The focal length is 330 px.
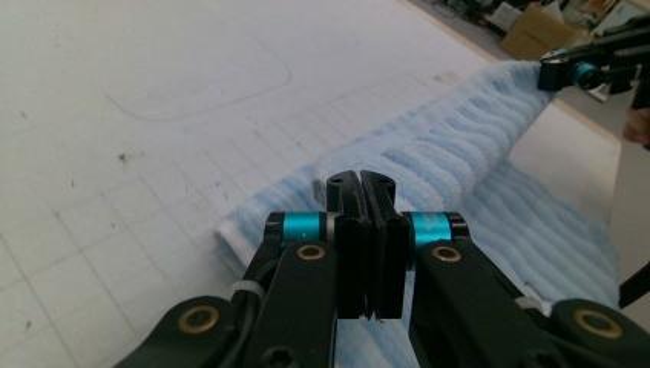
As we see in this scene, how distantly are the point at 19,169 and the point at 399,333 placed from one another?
0.20 metres

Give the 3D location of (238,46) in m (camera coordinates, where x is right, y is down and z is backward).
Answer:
(-0.075, -0.121, -0.293)

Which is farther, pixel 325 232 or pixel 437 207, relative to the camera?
pixel 437 207

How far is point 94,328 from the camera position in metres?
0.13

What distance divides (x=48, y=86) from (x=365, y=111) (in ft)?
0.73

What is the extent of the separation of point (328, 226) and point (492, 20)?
3.72 m

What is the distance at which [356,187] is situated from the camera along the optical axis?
10.4 cm

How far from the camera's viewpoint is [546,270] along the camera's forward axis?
22.5 centimetres

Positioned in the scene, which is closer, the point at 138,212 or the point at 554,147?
the point at 138,212

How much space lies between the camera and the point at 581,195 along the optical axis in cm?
32.0

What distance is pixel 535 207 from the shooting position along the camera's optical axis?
27.5 centimetres

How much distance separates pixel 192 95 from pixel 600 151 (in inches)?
18.67

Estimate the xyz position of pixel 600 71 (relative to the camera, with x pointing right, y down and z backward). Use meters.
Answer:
(0.196, -0.079, -0.233)

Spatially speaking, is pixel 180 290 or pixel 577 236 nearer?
pixel 180 290

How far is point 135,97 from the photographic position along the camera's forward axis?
0.696 ft

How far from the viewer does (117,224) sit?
0.509 ft

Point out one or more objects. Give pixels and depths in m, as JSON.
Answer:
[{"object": "towel", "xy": [460, 144], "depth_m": 0.195}]

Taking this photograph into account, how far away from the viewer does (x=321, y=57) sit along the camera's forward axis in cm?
33.5
